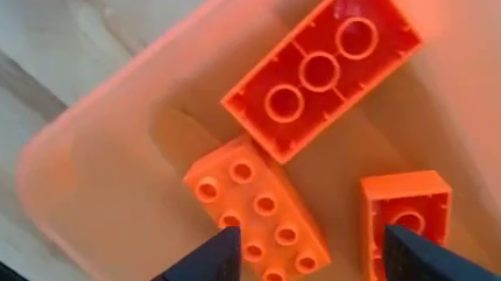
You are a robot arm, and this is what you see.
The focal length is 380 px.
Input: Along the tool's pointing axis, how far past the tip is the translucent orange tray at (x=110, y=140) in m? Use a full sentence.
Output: The forward offset of the translucent orange tray at (x=110, y=140) from the gripper's fingertips along the tool axis is 0.062 meters.
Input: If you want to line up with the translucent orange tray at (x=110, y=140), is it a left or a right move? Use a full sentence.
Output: To center on the translucent orange tray at (x=110, y=140), the arm must translate left.
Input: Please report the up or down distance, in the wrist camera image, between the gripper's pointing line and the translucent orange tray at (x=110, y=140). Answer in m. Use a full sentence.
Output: The up/down offset of the translucent orange tray at (x=110, y=140) from the tool axis, in the tool frame, is 0.013 meters up.
